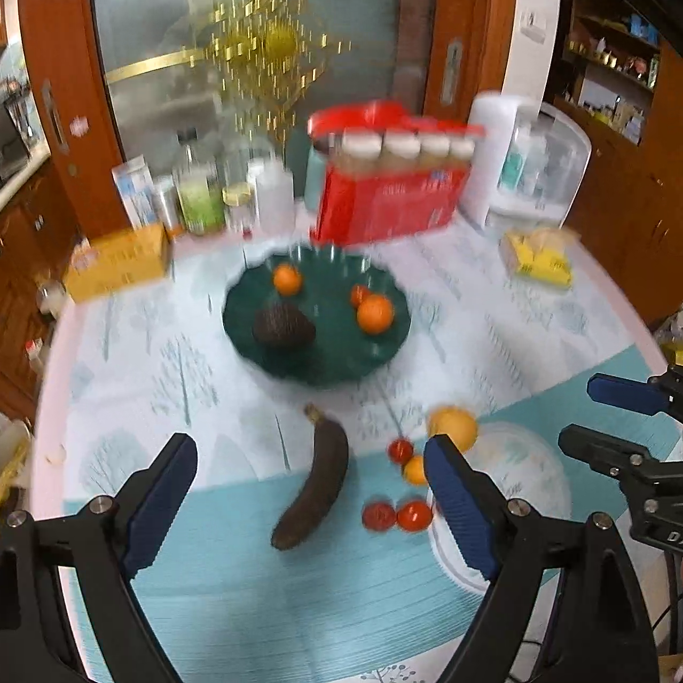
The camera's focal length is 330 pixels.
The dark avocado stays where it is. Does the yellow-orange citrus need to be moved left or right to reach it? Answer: Left
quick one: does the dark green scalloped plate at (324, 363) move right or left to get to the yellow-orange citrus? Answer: Right
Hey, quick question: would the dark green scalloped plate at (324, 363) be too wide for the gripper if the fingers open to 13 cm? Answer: Yes
